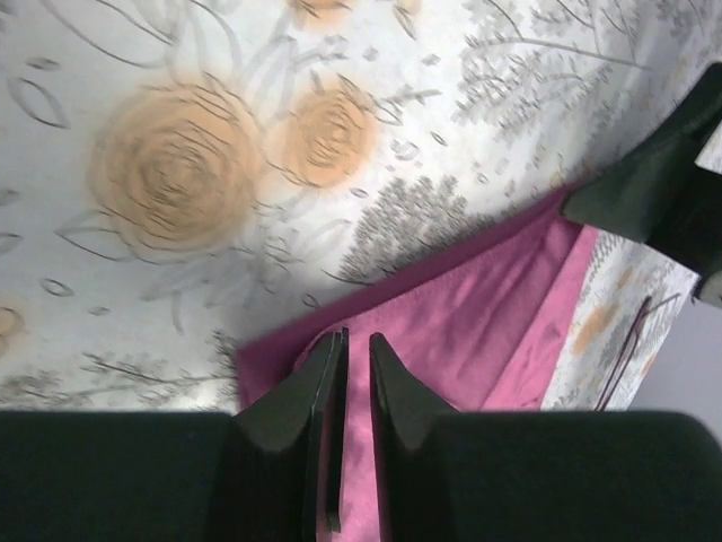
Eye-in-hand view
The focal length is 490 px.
How far from the camera would you say the surface at 666,306 is?
Answer:
57.8 centimeters
distance camera the surface at 543,151
Answer:
21.7 centimeters
How far off is the surface at 402,384 from whoever took this picture?
Answer:
9.8 centimeters
Is the surface at 283,228 nearer the camera than the surface at 193,37 is?
Answer:
no
Between the surface at 485,224 and the surface at 285,305, what's closest to the camera?
Answer:
the surface at 285,305
